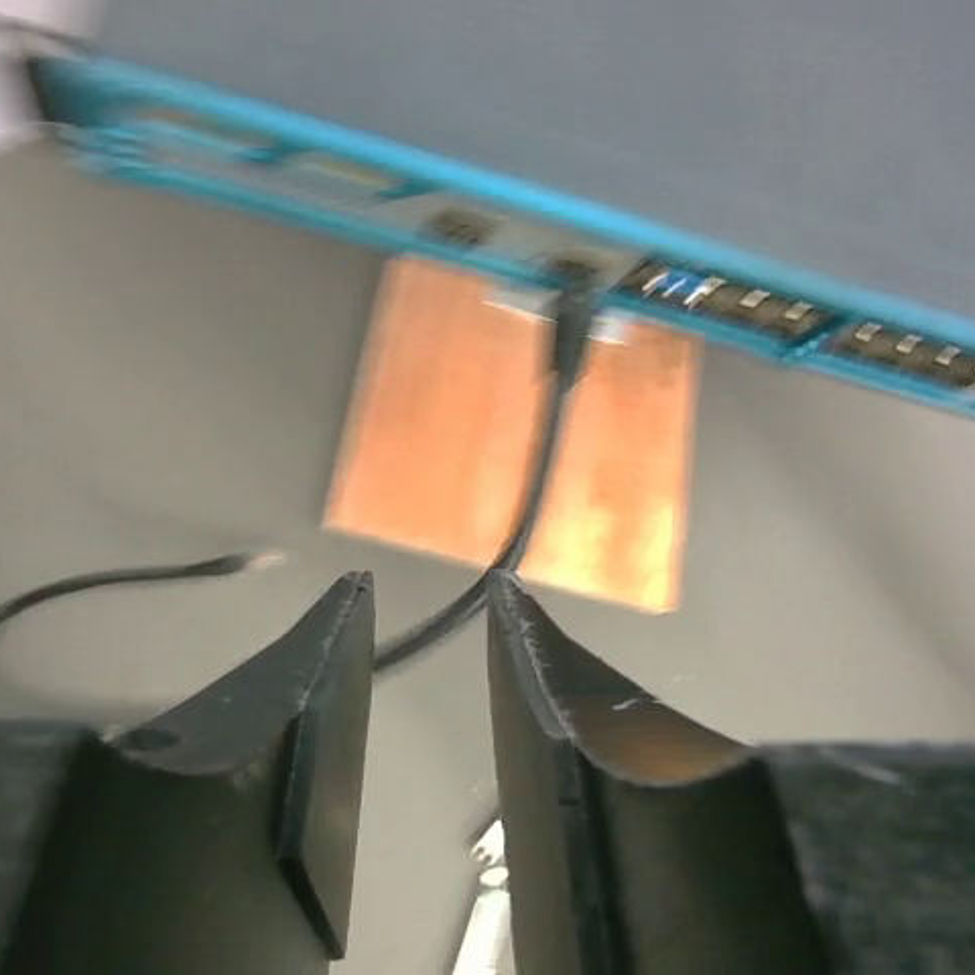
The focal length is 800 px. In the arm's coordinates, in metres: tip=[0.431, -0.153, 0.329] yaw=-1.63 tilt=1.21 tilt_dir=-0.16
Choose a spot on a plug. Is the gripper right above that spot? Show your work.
Plug: at (567, 309)
Going straight down, the gripper lands at: (284, 700)
Error right in the image: about 0.047 m
Error up in the image: about 0.086 m
Image right, in the arm's axes = (cos(yaw), sin(yaw)) = (cos(-1.63), sin(-1.63)) = (-0.059, -0.998)
Image up, in the arm's axes = (-sin(yaw), cos(yaw)) = (0.998, -0.059)
Move = error right * image right + error up * image up = 0.047 * (-0.059, -0.998) + 0.086 * (0.998, -0.059) = (0.083, -0.052) m
New position = tip + move = (0.431, -0.153) + (0.083, -0.052) = (0.514, -0.205) m
Distance to move = sqrt(0.083^2 + (-0.052)^2) = 0.098 m
Lined up (within 0.02 m)? 0.098 >= 0.02, so no
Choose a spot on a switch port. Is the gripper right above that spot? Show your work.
Switch port: at (573, 265)
Going straight down, the gripper lands at: (284, 700)
Error right in the image: about 0.049 m
Error up in the image: about 0.100 m
Image right, in the arm's axes = (cos(yaw), sin(yaw)) = (cos(-1.63), sin(-1.63)) = (-0.059, -0.998)
Image up, in the arm's axes = (-sin(yaw), cos(yaw)) = (0.998, -0.059)
Move = error right * image right + error up * image up = 0.049 * (-0.059, -0.998) + 0.100 * (0.998, -0.059) = (0.097, -0.055) m
New position = tip + move = (0.431, -0.153) + (0.097, -0.055) = (0.528, -0.208) m
Distance to move = sqrt(0.097^2 + (-0.055)^2) = 0.112 m
Lined up (within 0.02 m)? 0.112 >= 0.02, so no
